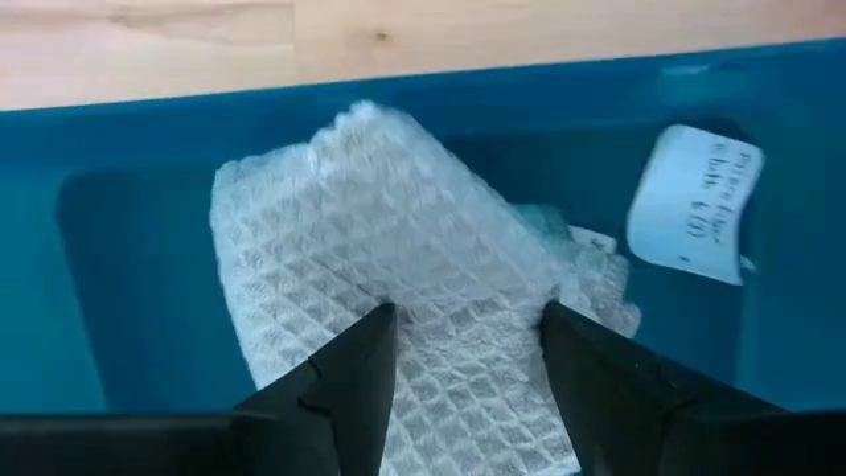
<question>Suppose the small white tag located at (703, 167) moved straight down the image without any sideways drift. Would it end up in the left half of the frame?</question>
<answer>no</answer>
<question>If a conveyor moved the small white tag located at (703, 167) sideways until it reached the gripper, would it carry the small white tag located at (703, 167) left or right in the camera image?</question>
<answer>left</answer>
